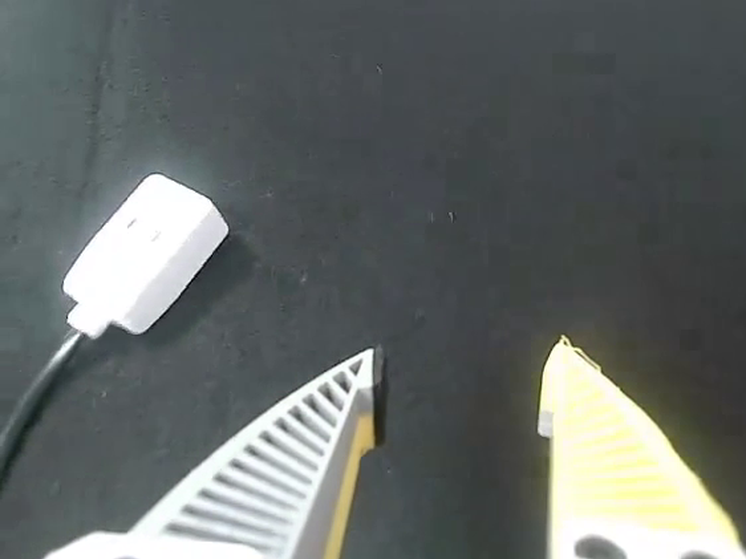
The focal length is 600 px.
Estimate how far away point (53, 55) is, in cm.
29.3
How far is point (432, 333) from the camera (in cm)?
20.6
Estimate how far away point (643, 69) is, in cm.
27.5
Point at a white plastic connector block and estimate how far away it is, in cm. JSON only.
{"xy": [134, 268], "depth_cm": 20.2}
